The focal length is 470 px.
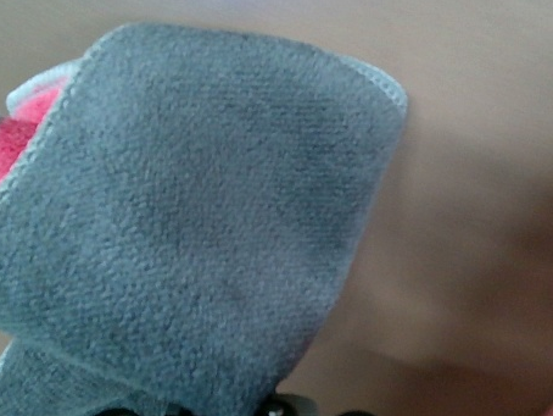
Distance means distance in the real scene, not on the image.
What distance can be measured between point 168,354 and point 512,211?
0.385 ft

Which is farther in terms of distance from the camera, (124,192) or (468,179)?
(468,179)

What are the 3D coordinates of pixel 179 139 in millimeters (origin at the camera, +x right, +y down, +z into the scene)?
(-25, -18, 121)

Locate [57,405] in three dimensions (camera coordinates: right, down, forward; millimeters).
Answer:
(-57, 52, 123)

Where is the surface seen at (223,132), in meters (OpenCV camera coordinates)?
(-0.014, -0.020, 0.126)

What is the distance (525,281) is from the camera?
0.161 metres

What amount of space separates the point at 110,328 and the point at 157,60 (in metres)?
0.071

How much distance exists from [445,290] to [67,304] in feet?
0.403

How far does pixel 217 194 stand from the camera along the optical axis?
122mm

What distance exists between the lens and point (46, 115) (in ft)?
0.389

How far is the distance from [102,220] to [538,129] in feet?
0.428

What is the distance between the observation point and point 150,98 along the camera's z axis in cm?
12.2

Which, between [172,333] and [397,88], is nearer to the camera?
[172,333]

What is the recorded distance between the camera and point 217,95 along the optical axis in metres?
0.127

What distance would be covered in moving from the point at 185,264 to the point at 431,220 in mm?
88

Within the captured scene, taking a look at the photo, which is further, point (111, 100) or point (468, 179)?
point (468, 179)

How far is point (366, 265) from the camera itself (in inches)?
6.58

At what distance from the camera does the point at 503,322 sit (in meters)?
0.167

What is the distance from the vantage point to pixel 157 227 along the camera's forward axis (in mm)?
114

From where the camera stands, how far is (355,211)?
13.0 centimetres

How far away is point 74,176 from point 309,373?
119 mm
